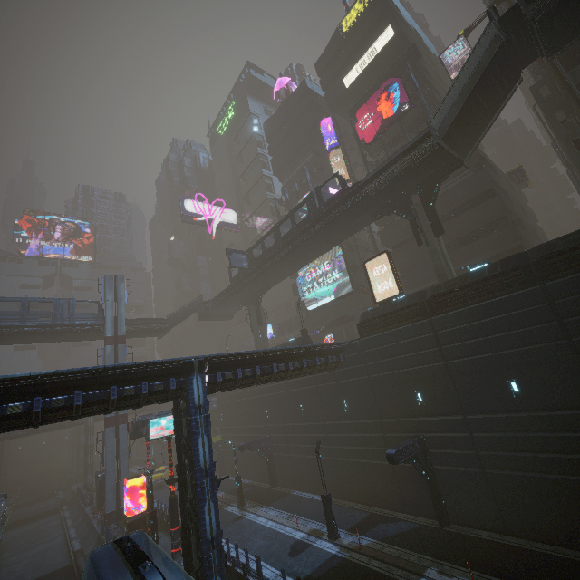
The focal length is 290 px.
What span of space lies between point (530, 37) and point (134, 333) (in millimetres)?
46984

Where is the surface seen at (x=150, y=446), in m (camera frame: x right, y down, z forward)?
(-31.60, 35.51, 65.88)

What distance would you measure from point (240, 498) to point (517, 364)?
83.2 feet

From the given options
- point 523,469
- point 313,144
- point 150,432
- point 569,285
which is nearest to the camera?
point 569,285

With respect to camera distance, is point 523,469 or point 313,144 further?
point 313,144

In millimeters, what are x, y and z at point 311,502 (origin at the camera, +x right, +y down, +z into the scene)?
(1804, 18000, 24562)

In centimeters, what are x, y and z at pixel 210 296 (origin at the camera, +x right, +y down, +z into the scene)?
(-2169, 186, 7931)

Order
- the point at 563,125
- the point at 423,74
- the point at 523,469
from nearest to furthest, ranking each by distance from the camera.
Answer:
the point at 523,469
the point at 563,125
the point at 423,74

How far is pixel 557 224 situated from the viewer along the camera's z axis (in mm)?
60688

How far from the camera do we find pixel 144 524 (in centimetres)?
2580

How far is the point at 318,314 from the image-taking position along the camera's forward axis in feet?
137

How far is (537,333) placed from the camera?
14.7 m

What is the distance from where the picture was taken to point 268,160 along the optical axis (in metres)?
66.0

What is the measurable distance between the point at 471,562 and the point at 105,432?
110 feet

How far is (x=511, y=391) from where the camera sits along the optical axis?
15.6m

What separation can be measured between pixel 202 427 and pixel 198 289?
66.1 m

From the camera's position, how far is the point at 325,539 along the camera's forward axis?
18516 mm

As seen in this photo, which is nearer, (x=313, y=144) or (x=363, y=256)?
(x=363, y=256)

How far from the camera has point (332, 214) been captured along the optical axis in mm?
26984

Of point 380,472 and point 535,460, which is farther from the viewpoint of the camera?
point 380,472

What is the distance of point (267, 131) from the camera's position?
54.1 meters

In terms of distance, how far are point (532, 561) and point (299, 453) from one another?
712 inches

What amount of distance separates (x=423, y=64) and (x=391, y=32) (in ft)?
17.9
